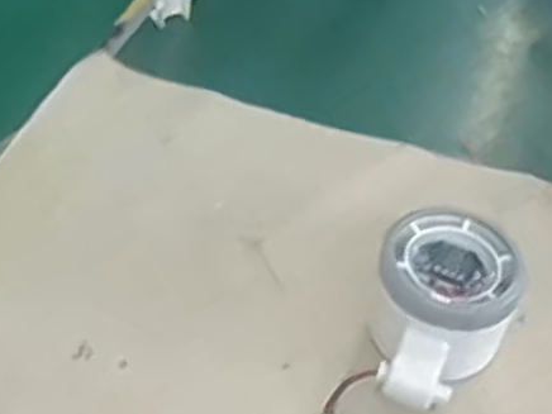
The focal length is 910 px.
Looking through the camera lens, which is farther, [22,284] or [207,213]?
[207,213]

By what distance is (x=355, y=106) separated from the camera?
61.8 cm

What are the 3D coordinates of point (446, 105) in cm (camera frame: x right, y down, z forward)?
(11.3, -6.7, 60.5)

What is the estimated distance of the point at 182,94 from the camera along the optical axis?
0.52m

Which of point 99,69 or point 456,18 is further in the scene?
point 456,18

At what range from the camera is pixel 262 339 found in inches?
16.10

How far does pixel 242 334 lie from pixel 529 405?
0.417 ft

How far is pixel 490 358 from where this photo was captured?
0.41 meters

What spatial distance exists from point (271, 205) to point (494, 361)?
0.452 feet

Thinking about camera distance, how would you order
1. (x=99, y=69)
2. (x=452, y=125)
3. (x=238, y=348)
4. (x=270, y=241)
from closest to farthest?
1. (x=238, y=348)
2. (x=270, y=241)
3. (x=99, y=69)
4. (x=452, y=125)

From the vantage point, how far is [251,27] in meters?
0.63

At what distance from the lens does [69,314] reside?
0.41 m

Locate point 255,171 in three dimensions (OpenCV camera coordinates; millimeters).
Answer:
(-11, -19, 491)

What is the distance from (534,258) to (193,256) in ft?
0.54

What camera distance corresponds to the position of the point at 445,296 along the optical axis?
1.215 feet

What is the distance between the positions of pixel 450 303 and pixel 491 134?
0.800ft

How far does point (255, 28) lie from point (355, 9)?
2.84 inches

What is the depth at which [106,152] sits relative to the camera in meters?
0.48

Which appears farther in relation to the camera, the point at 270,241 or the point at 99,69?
the point at 99,69

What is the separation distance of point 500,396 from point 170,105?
9.47 inches

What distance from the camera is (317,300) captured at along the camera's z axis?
42.3cm

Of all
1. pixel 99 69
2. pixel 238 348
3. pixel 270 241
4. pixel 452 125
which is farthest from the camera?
pixel 452 125

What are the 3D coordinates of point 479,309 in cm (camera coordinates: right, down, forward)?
(8.1, 4.1, 36.8)
